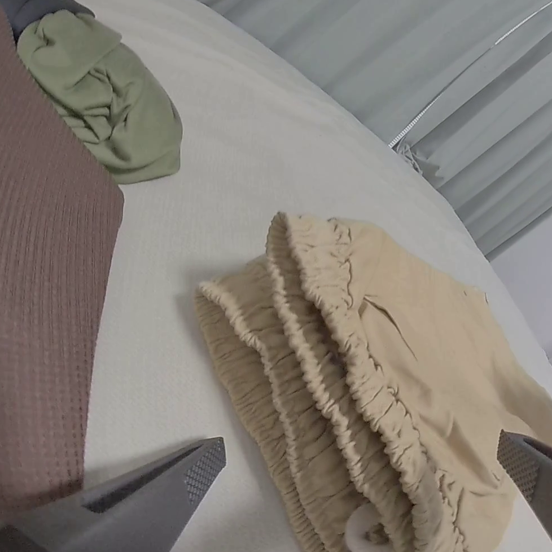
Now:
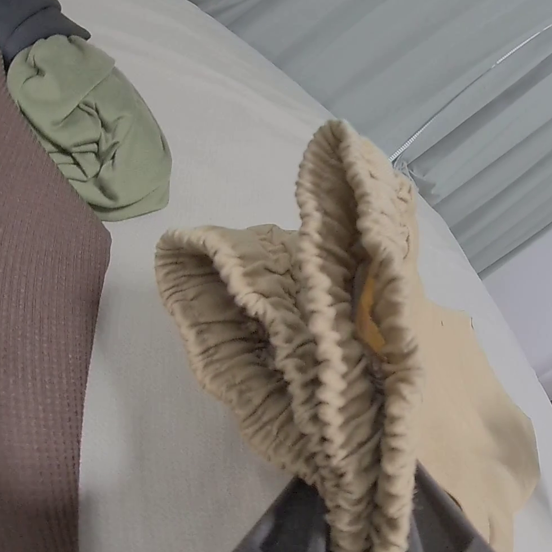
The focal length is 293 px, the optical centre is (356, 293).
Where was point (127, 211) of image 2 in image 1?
[139, 174]
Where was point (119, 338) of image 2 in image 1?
[133, 293]
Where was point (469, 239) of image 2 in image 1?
[474, 221]
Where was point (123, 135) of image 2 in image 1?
[135, 99]
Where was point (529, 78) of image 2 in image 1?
[529, 57]
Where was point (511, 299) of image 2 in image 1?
[518, 282]
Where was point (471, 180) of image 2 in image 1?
[474, 162]
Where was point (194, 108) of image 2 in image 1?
[199, 86]
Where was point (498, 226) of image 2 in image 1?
[503, 207]
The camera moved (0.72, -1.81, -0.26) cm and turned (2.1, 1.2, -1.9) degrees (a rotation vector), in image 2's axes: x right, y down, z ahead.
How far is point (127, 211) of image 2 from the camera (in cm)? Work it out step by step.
In image 1: (139, 174)
Lens distortion: too large to triangulate
Estimated depth ≈ 12.5 cm
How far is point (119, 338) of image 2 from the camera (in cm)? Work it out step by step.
In image 1: (133, 293)
Lens distortion: too large to triangulate
Estimated depth ≈ 10.0 cm
